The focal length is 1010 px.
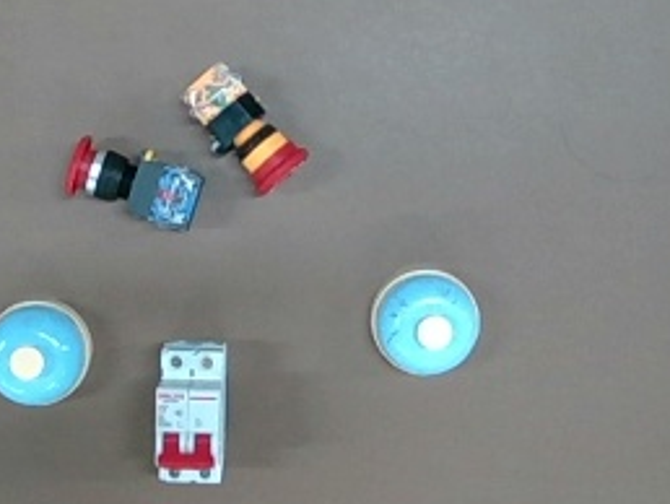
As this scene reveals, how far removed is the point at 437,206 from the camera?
61.5cm

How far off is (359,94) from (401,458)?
224 mm

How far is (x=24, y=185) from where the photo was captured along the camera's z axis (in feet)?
1.971

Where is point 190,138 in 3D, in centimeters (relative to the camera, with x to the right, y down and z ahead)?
(-8.8, -6.9, 60.3)

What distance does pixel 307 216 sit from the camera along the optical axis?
0.612 meters

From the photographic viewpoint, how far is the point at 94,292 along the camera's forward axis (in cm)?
61.0

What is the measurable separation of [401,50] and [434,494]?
0.894 ft

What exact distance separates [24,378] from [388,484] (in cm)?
22.9

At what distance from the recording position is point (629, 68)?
0.611 m

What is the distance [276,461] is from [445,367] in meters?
0.123

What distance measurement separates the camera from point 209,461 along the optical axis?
55.8 centimetres

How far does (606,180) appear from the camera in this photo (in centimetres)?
61.8

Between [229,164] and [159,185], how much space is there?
50mm

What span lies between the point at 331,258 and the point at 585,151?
16.7 cm

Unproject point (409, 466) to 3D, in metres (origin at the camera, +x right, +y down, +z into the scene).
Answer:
(0.044, 0.131, 0.631)

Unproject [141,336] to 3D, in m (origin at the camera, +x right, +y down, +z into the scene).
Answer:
(-0.119, 0.051, 0.615)

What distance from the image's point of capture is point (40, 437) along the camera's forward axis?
24.34 inches

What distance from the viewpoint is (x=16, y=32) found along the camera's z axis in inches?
23.25
